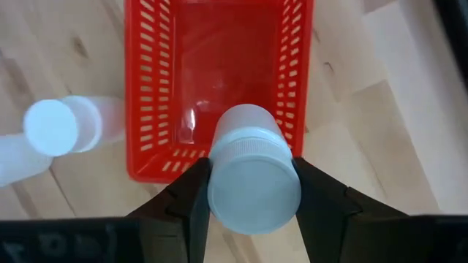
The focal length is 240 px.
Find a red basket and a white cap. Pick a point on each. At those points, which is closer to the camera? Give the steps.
Red basket: pixel (216, 51), depth ≈ 20.0 cm
White cap: pixel (254, 185), depth ≈ 9.2 cm
Comparison: 9.2 < 20.0
Closer: white cap
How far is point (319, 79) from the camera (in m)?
0.197
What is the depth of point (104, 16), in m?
0.202
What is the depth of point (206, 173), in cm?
9.0
